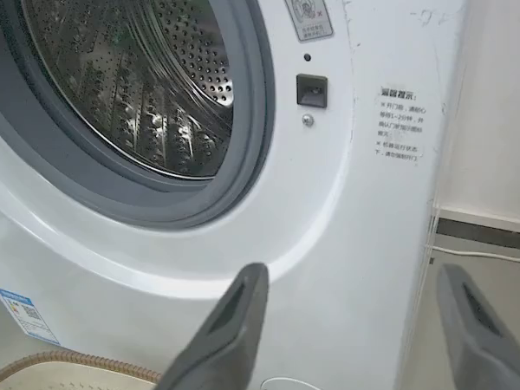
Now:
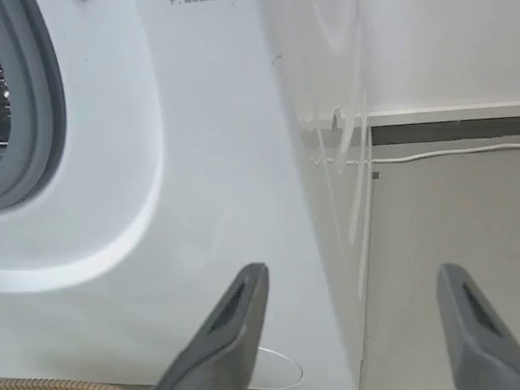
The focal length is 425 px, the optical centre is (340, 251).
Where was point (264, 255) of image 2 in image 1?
[360, 320]
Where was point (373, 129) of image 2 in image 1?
[440, 220]
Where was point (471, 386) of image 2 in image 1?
on the gripper
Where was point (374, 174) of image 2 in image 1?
[431, 259]
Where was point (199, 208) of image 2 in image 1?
[328, 274]
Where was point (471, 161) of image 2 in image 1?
[519, 271]
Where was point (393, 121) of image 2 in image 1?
[458, 218]
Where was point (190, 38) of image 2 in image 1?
[378, 174]
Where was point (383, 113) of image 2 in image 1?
[452, 209]
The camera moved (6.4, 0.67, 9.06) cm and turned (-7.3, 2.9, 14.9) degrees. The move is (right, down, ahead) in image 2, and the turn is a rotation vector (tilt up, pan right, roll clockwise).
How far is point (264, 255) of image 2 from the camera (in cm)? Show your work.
In image 1: (360, 320)
Lens distortion: small
Corrected for the turn = (360, 320) rotated by (7.3, -2.9, -14.9) degrees = (348, 261)
Disparity in x = 348 − 264 = 84 px
Pixels from centre = 348 − 340 = 8 px
Depth = (focal length × move right − pixels from centre × move ahead) / disparity = (425 × 6.4 − 8 × 9.06) / 84 = (2720 − 72.48) / 84 = 2647.52 / 84 = 31.5 cm
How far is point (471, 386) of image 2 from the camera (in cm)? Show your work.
In image 1: it moves with the camera, so can't triangulate
Estimated depth ≈ 8.8 cm
